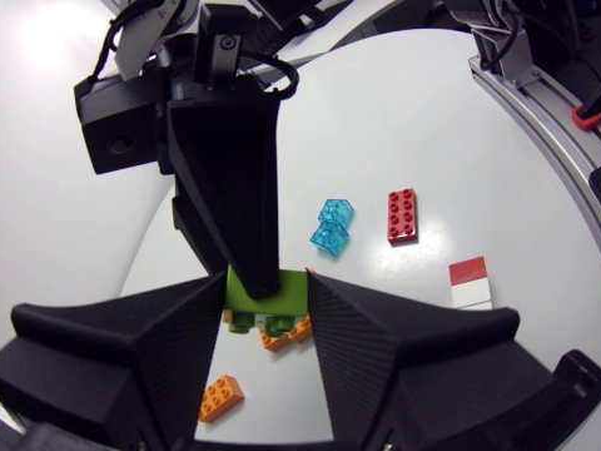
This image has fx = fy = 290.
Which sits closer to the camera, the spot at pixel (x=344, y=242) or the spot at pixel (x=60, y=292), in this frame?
Going with the spot at pixel (x=344, y=242).
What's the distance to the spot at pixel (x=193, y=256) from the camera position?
I'd say 0.509 meters.
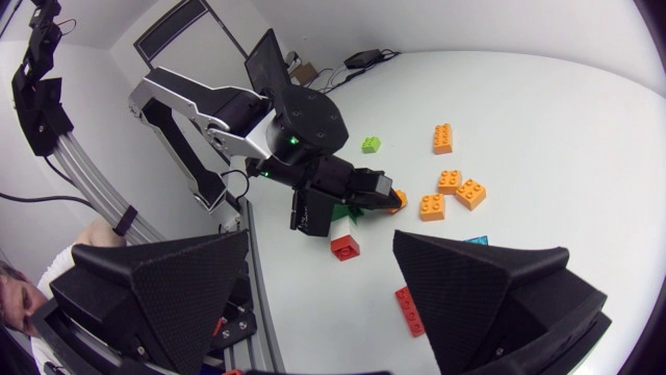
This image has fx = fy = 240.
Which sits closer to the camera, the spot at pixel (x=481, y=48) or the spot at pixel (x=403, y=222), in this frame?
Going with the spot at pixel (x=403, y=222).
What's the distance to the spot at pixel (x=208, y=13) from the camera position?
I'd say 1.964 meters.
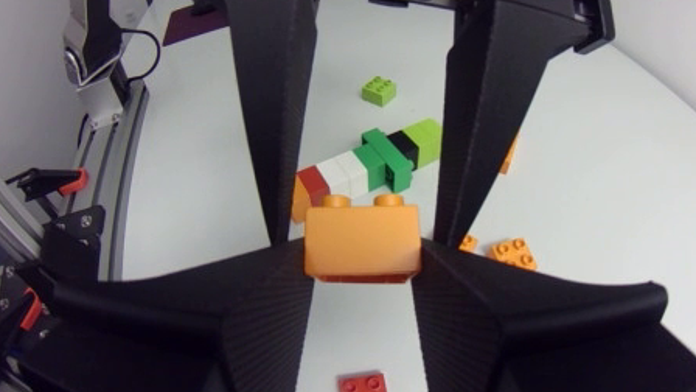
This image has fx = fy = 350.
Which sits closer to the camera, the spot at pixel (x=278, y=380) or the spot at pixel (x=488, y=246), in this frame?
Going with the spot at pixel (x=278, y=380).
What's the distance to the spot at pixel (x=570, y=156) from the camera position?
I'd say 0.350 meters.
